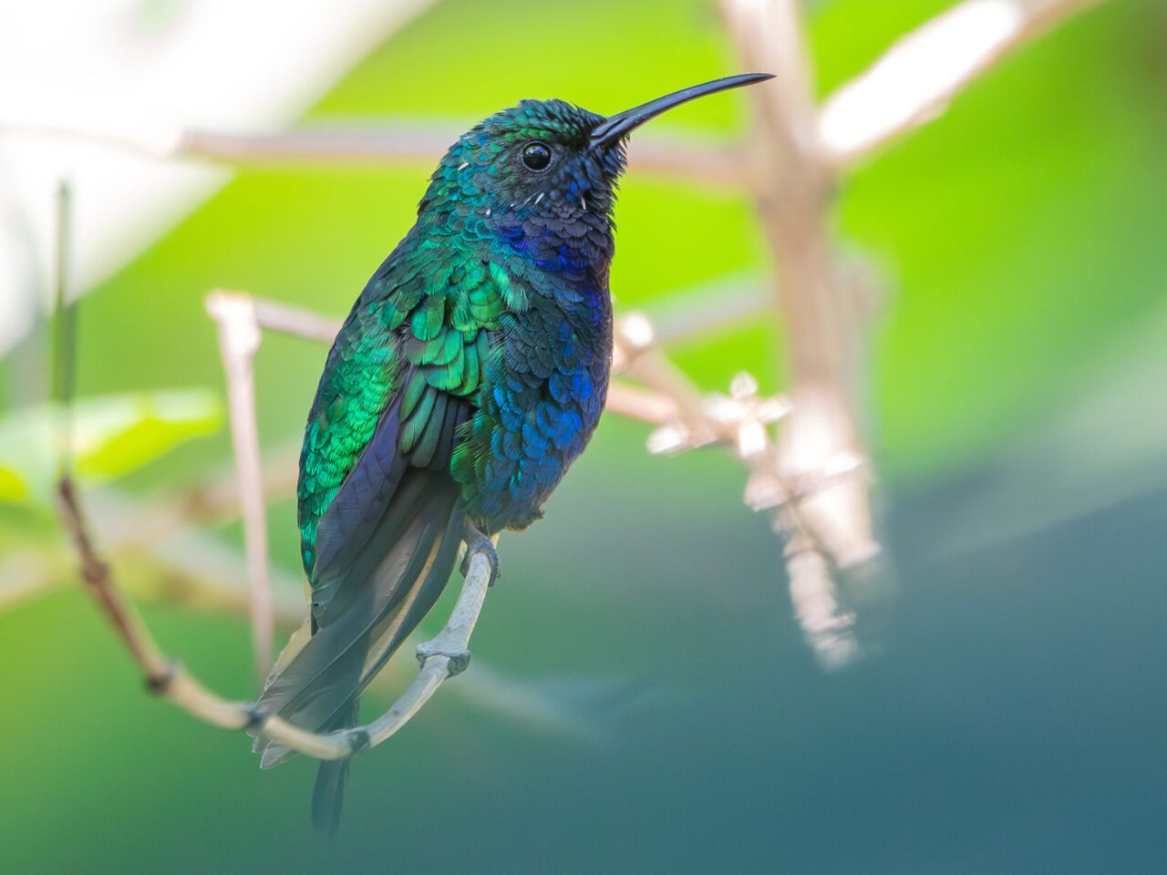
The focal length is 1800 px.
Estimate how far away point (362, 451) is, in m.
0.229
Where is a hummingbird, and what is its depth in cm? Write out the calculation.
Location: (454, 395)
Edge pixels: (279, 762), (583, 108)
Size in the image = √((583 − 279)² + (762 − 108)²) = 721 px
Real size ≈ 9.2 cm
Depth = focal length × real size ÷ size in the image = 1800 × 9.2 ÷ 721 = 23.0 cm
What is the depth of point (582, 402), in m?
0.234
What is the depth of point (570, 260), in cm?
23.6
